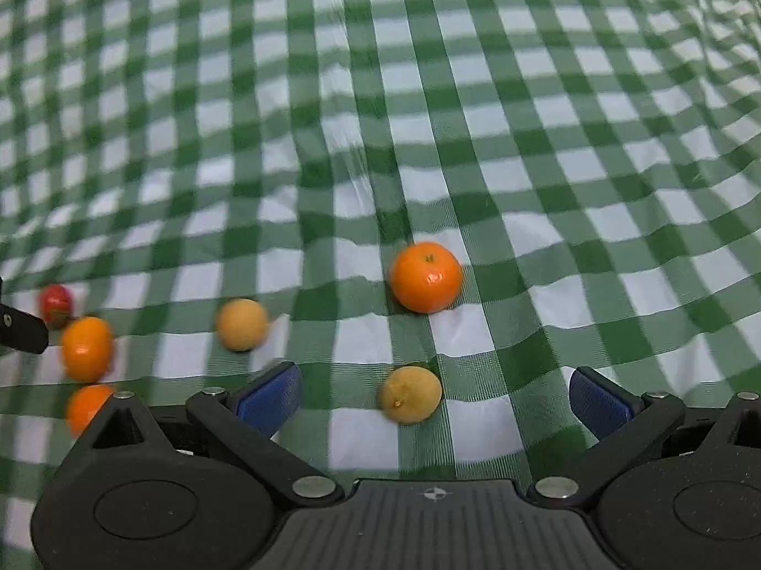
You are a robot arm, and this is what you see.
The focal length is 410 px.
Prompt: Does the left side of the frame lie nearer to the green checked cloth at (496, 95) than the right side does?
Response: no

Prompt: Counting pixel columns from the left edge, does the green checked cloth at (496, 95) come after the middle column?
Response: yes

